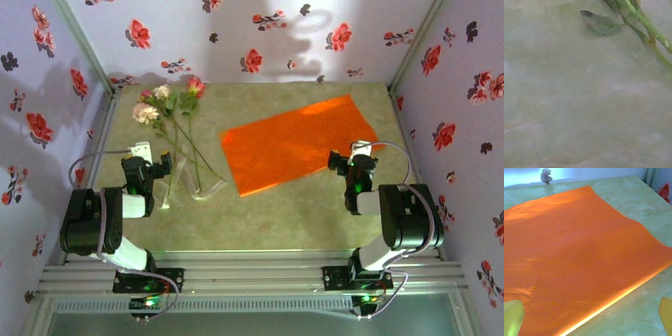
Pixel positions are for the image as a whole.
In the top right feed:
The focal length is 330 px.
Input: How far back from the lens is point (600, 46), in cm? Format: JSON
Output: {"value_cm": 21.8}
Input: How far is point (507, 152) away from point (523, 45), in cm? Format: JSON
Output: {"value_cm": 7.4}
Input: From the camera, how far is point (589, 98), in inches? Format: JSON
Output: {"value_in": 7.7}
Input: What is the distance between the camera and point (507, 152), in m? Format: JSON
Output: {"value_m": 0.176}
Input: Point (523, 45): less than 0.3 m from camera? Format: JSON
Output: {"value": true}
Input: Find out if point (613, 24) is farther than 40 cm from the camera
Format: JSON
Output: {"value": false}
